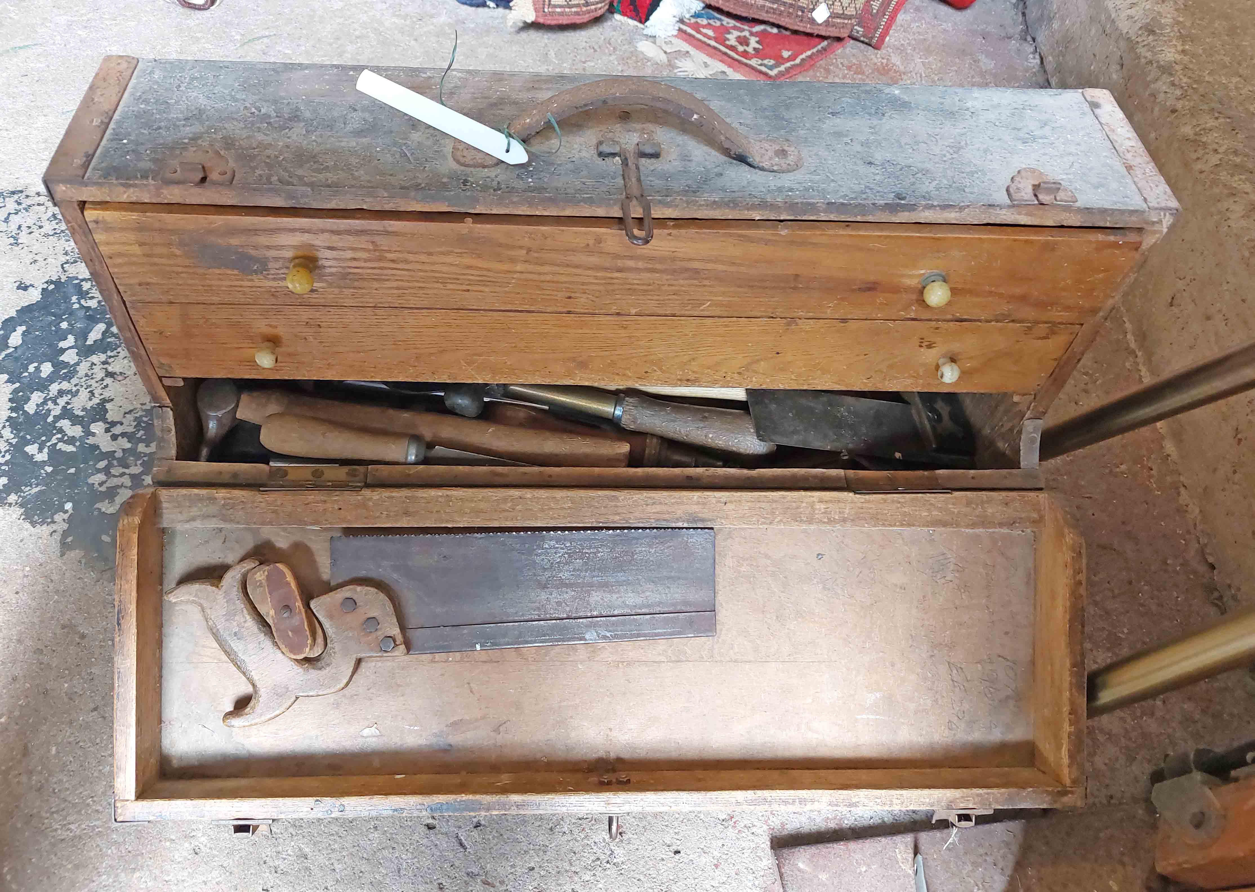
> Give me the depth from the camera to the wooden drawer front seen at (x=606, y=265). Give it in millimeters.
762mm
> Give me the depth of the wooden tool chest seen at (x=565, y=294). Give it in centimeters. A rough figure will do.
78cm
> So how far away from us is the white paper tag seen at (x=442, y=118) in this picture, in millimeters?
754mm
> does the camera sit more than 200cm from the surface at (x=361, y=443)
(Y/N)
N
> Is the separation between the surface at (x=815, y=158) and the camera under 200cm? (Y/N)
Y
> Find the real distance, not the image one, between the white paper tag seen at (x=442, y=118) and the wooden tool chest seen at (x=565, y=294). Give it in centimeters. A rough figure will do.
15cm
